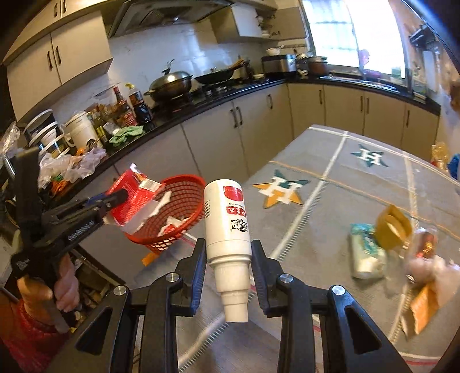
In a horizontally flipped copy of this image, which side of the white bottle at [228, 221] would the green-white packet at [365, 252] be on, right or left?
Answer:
left
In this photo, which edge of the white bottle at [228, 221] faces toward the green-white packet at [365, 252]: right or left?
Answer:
right
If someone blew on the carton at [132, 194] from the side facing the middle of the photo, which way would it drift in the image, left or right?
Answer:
left
